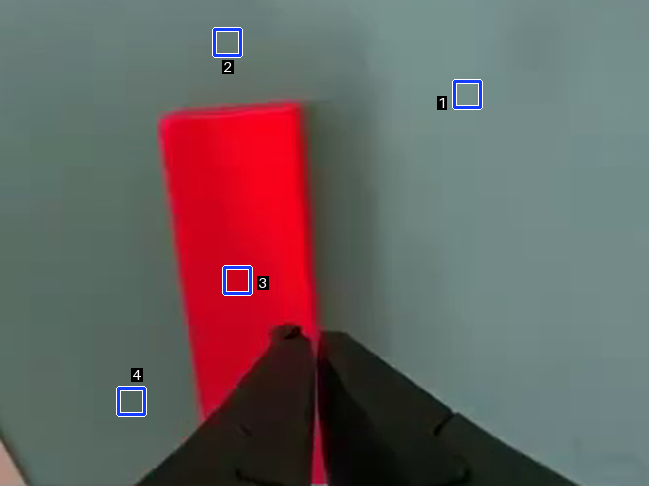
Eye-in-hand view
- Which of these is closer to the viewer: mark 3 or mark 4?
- mark 3
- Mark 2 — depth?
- 4.9 inches
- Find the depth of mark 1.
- 5.0 inches
